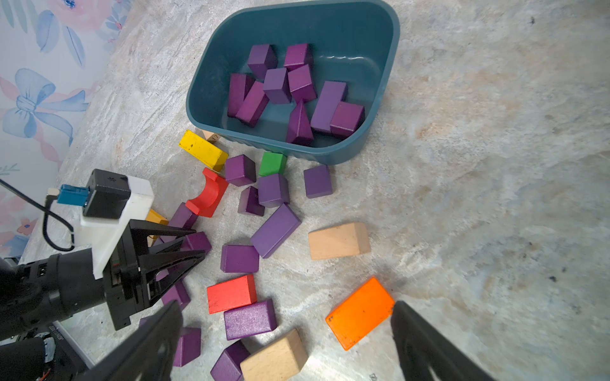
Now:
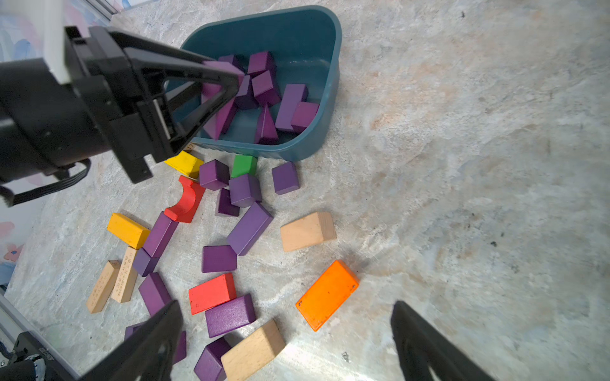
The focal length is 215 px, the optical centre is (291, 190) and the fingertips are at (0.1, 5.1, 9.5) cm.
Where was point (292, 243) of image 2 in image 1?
[322, 252]
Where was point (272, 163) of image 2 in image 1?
[303, 164]
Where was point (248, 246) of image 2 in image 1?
[273, 249]
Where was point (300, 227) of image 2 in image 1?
[332, 236]
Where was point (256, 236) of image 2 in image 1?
[282, 240]
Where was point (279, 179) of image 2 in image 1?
[312, 183]
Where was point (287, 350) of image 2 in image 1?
[309, 364]
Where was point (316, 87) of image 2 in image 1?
[358, 86]
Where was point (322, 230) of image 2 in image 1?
[358, 242]
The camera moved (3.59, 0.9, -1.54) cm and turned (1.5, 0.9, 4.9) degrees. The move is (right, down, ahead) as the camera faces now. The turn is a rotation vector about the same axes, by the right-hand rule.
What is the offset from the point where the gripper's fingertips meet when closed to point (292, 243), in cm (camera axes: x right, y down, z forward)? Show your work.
Match in image 1: (322, 252)
Lens distortion: small
With the camera's turn undone = (322, 252) rotated by (-1.5, -0.9, -4.9) degrees = (324, 255)
Parallax in x = 324 - 292 = 32 px
Pixels from centre = 324 - 291 = 33 px
Depth = (focal length · move right - pixels from centre · move ahead) / parallax = (215 · 3.59 - 33 · (-1.54)) / 32 = (771.85 - (-50.82)) / 32 = 822.67 / 32 = 25.7 cm
Right of the camera ≈ 0.1 cm
Down from the camera ≈ 6.0 cm
Offset = (right, down, depth) - fingertips = (0.1, 6.0, 25.7) - (0.1, 5.1, 9.5) = (0.0, 0.9, 16.2) cm
Is that point where the fingertips would close? no
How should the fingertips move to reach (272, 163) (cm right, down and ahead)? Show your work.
Match in image 1: (303, 164)
Lens distortion: small
With the camera's turn undone = (303, 164) rotated by (-1.5, -0.9, -4.9) degrees = (298, 169)
Parallax in x = 298 - 272 = 26 px
Pixels from centre = 298 - 291 = 7 px
Depth = (focal length · move right - pixels from centre · move ahead) / parallax = (215 · 3.59 - 7 · (-1.54)) / 26 = (771.85 - (-10.78)) / 26 = 782.63 / 26 = 30.1 cm
Right of the camera ≈ -2.6 cm
Down from the camera ≈ -3.4 cm
Offset = (right, down, depth) - fingertips = (-2.6, -3.4, 30.1) - (0.1, 5.1, 9.5) = (-2.7, -8.5, 20.6) cm
Is that point where the fingertips would close? no
